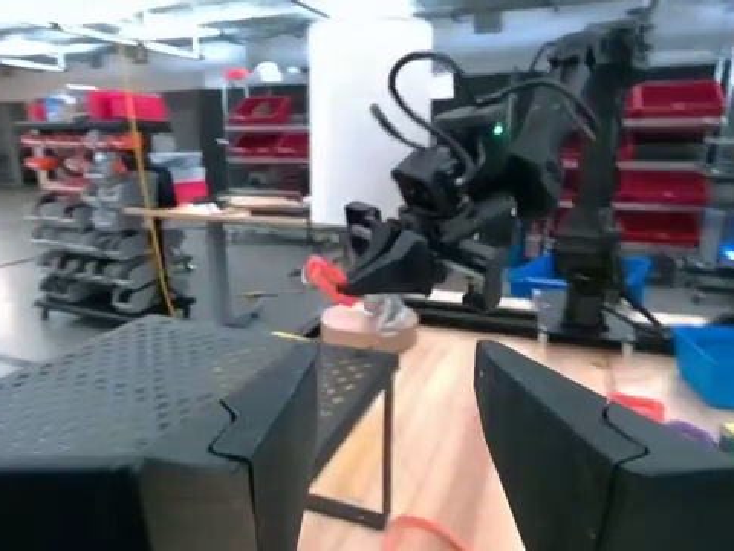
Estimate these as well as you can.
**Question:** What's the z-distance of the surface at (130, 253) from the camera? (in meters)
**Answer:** About 2.745 meters.

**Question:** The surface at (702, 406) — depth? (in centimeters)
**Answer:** About 52.9 centimeters.

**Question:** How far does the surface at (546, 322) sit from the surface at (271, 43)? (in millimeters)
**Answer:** About 5187 millimeters.

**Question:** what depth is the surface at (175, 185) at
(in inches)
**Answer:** About 99.9 inches.

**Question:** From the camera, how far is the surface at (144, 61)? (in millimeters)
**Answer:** About 5114 millimeters.

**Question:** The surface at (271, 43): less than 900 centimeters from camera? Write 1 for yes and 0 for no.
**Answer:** 1

